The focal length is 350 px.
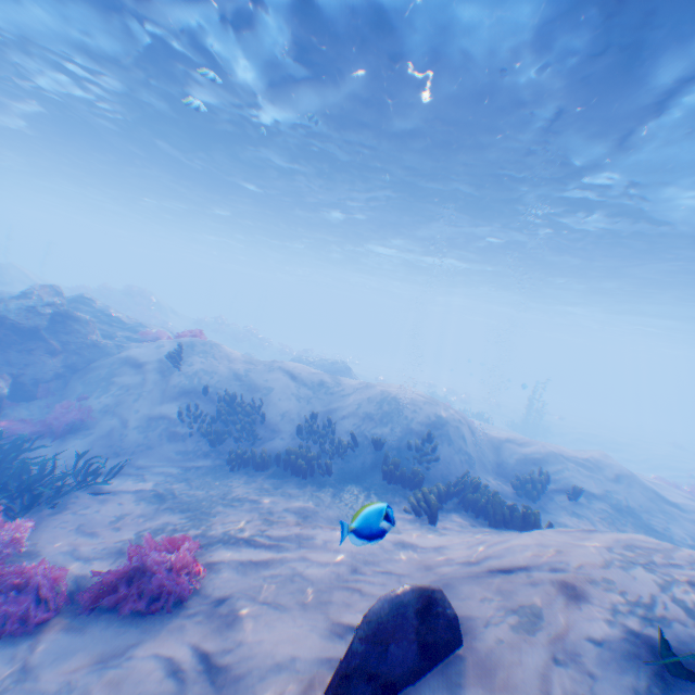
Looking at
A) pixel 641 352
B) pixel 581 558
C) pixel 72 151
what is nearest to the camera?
pixel 581 558

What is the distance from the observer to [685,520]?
10.7 meters

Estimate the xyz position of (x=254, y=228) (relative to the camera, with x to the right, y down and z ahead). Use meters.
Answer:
(-9.49, -12.16, 35.53)

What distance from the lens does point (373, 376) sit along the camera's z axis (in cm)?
3962

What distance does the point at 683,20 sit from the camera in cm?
708

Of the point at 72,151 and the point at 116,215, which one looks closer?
the point at 72,151

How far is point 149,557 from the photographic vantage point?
17.1ft

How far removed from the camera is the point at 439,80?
10148 mm

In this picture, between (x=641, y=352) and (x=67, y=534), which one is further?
(x=641, y=352)

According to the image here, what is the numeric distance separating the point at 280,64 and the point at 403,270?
31.4 metres

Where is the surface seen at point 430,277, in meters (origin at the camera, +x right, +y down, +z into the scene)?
(9.90, -8.35, 41.41)

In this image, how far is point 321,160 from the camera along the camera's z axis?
16875 millimetres

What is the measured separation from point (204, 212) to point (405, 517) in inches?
1328

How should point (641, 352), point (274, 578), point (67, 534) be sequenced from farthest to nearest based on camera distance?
point (641, 352) → point (67, 534) → point (274, 578)

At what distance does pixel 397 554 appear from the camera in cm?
605

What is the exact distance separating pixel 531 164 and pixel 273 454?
1429 cm

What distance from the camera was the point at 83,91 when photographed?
15.3 m

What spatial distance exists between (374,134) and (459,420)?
37.4 feet

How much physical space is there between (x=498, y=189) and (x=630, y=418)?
58.5 m

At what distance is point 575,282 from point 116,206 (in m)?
48.2

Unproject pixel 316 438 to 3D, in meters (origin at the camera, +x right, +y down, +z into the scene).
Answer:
(-0.98, 2.86, 10.95)

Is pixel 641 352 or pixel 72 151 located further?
pixel 641 352

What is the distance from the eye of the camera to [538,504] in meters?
10.1
